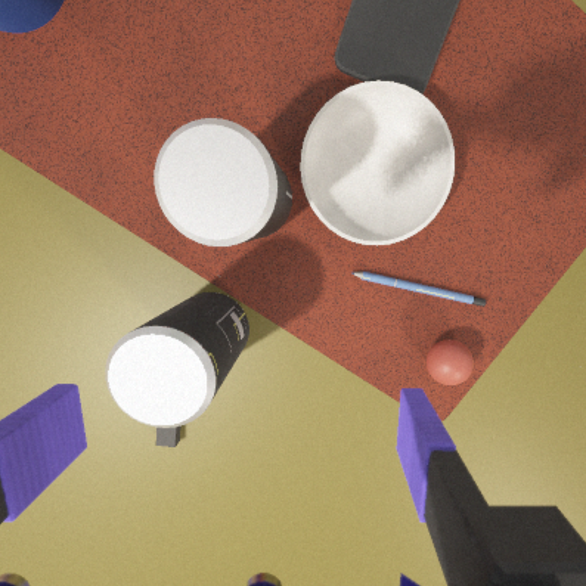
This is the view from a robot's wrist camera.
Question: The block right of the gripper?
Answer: no

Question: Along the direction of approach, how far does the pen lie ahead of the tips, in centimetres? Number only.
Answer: 21.7

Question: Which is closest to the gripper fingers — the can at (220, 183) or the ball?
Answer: can

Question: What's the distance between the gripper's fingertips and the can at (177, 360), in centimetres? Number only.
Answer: 11.9

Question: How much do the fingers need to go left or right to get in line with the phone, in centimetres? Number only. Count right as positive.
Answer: +8.6

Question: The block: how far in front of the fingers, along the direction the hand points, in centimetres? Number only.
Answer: 20.9

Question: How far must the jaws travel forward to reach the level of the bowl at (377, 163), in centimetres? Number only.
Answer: 22.2

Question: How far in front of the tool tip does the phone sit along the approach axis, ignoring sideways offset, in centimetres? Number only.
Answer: 22.0

